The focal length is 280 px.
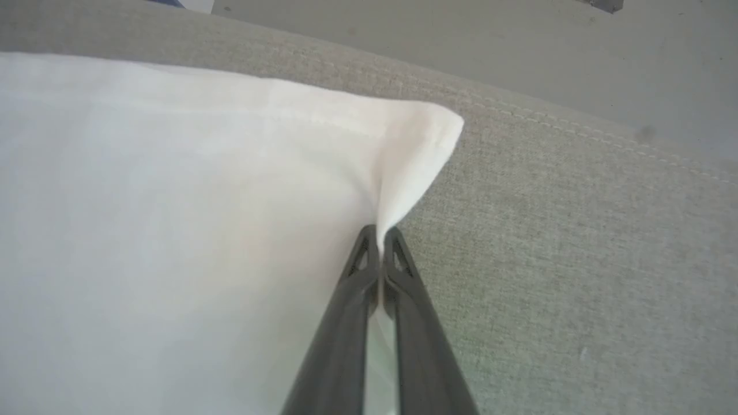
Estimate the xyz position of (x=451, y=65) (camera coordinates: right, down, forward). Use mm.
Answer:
(133, -226, 450)

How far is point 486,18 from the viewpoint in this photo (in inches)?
17.68

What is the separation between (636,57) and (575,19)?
0.129 metres

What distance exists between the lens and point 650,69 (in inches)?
18.30

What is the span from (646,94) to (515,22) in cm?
26.3

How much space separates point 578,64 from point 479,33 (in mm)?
177

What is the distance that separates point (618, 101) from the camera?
0.464 meters

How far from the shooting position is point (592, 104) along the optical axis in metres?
0.462

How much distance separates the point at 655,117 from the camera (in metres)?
0.468

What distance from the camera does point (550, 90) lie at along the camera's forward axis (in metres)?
0.458

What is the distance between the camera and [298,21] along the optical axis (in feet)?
1.444

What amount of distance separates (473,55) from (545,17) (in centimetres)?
14.2

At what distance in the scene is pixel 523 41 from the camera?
0.453m

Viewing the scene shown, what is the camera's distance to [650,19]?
0.461 metres

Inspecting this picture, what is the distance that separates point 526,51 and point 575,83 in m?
0.099

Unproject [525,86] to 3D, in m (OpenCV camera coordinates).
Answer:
(0.257, -0.198, 0.456)

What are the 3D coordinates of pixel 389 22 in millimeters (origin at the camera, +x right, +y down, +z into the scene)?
(33, -294, 443)
